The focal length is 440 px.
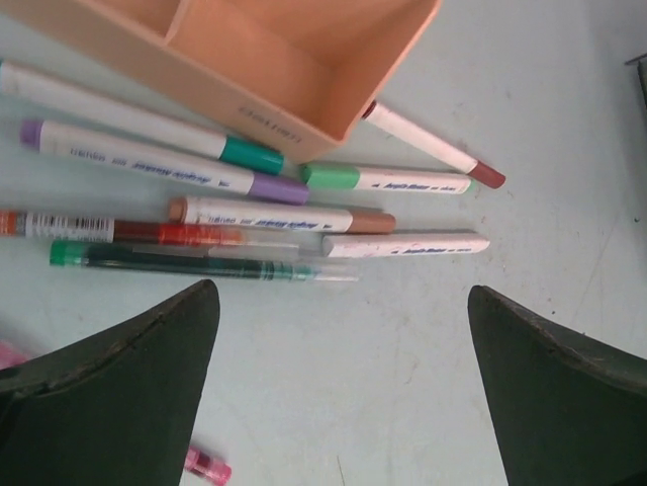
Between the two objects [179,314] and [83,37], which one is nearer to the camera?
[179,314]

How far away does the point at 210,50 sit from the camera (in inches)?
8.44

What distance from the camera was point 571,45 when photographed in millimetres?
372

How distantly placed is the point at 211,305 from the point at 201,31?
14.2 centimetres

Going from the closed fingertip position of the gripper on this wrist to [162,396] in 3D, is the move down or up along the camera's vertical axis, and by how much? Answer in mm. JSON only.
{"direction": "down", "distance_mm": 19}

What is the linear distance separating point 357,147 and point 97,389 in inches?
7.97

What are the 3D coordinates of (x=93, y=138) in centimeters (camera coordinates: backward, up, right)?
(-18.2, 4.3, -9.4)

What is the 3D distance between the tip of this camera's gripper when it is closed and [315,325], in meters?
0.089

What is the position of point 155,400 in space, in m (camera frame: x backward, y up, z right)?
(-0.103, -0.037, -0.039)

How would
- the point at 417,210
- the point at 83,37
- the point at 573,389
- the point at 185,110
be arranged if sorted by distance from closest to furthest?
the point at 573,389
the point at 83,37
the point at 185,110
the point at 417,210

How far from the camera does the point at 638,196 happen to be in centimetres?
40.9

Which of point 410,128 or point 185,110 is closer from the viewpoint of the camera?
point 185,110

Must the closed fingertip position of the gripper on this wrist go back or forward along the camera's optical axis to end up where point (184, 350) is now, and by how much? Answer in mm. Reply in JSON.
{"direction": "back", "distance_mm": 29}

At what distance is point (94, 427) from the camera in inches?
3.12

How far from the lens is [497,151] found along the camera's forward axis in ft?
1.031

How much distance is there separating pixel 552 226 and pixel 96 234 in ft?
1.045

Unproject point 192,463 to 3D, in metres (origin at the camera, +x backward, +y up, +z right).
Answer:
(-0.191, -0.096, -0.057)

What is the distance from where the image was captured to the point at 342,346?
9.45 inches

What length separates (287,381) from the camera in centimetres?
22.4

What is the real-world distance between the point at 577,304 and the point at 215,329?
0.318 m

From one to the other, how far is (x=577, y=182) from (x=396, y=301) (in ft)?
0.720

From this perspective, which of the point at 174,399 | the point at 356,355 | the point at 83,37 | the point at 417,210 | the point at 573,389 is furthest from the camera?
the point at 417,210

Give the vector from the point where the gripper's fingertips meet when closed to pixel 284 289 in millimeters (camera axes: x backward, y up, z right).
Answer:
(-77, -6, -26)

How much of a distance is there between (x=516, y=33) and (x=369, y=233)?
221mm

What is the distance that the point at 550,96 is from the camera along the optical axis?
0.350m

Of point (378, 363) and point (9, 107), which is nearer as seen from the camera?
point (9, 107)

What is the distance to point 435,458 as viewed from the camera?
265mm
